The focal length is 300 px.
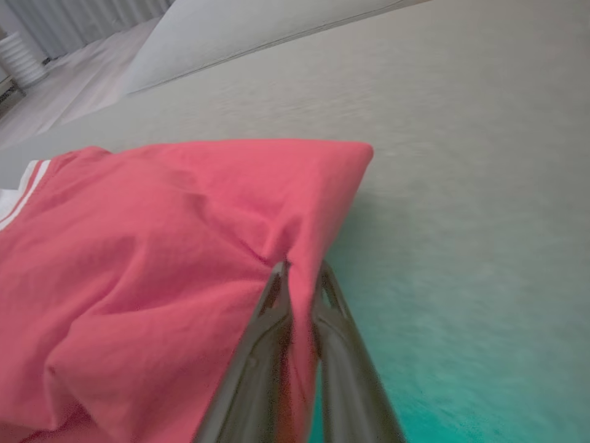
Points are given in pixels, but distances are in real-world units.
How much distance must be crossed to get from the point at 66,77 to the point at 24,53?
58.3cm

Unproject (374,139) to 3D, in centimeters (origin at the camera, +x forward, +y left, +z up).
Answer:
(16.6, -4.3, 4.4)

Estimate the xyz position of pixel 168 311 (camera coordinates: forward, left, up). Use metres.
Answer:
(0.091, 0.039, -0.028)

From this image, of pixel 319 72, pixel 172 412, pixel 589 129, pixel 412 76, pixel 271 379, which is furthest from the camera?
pixel 319 72

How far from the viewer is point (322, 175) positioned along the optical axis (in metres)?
0.11

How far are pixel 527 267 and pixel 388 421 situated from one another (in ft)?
0.29

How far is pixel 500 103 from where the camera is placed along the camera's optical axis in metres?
0.16

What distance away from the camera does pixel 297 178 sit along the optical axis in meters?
0.12

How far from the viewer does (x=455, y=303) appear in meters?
0.10

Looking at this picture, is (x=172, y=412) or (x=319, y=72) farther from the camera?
(x=319, y=72)

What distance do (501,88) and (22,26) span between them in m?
4.29

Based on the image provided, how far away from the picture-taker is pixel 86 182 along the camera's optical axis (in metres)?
0.15

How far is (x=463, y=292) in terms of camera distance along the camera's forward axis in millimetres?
105

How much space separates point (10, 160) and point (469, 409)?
1.334 feet

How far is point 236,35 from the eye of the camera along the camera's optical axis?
50.3 cm

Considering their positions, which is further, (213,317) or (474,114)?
(474,114)

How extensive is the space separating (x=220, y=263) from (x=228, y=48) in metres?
0.50

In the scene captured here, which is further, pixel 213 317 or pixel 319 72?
pixel 319 72

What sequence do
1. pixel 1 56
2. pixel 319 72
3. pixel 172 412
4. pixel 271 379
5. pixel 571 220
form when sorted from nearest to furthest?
pixel 271 379, pixel 172 412, pixel 571 220, pixel 319 72, pixel 1 56

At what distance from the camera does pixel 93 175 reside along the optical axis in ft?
0.48

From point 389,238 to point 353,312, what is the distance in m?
0.04

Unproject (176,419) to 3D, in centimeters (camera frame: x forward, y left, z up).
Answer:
(8.3, 3.5, -5.8)

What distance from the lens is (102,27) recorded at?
3.09m
